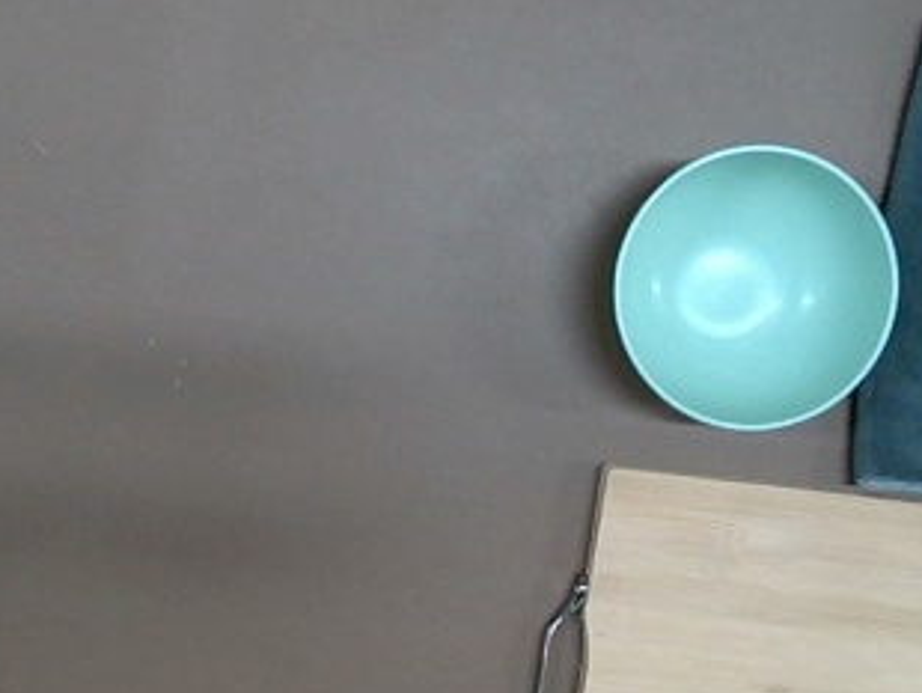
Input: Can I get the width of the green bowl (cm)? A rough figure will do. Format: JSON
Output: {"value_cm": 13}
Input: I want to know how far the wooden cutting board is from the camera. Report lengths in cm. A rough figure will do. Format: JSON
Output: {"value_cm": 60}
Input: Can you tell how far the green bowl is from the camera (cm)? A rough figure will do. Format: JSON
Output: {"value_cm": 58}
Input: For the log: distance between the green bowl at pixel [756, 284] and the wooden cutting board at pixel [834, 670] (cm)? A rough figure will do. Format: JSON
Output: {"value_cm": 21}
